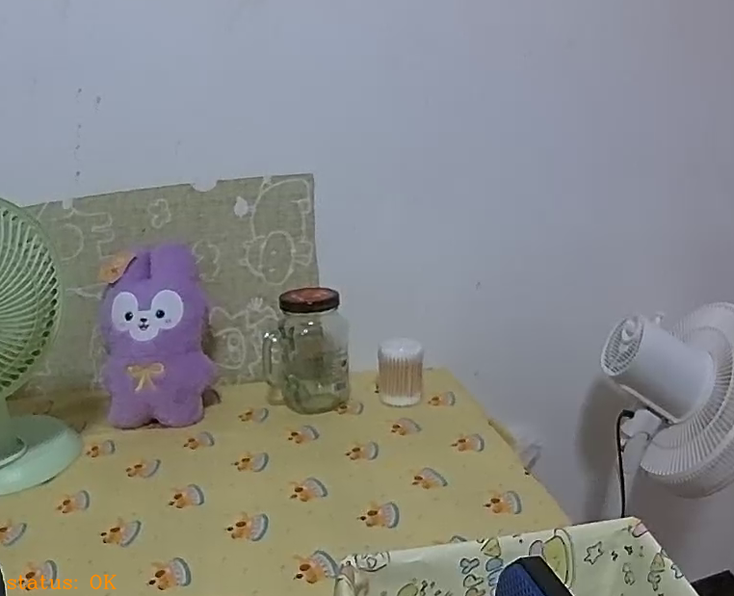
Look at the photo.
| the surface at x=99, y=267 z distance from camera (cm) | 72 |
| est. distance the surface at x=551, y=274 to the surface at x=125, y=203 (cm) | 60 |
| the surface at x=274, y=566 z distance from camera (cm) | 43 |
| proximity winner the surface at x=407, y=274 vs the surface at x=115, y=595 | surface at x=115, y=595 |
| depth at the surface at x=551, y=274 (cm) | 86 |
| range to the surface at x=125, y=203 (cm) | 71 |
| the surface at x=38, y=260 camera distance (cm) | 49 |
